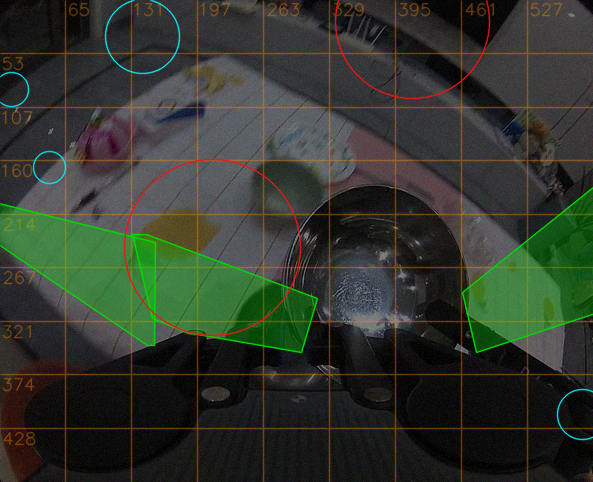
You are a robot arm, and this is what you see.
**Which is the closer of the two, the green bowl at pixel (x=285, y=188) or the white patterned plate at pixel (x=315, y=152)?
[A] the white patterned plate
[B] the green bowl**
B

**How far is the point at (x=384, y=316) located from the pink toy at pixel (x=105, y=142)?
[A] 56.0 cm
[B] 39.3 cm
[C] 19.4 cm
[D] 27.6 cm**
B

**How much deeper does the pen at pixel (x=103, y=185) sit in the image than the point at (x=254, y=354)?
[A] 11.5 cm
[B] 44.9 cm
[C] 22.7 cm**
C

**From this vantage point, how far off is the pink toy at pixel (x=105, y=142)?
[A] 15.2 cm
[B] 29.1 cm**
B

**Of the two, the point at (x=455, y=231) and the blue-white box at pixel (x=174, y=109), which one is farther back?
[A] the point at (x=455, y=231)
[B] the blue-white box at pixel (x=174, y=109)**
A

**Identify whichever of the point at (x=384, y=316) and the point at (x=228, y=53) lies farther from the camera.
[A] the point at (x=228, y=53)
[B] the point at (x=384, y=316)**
A

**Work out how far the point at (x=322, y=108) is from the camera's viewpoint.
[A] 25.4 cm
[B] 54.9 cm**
B

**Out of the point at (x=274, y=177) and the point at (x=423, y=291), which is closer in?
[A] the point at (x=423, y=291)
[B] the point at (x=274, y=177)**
A

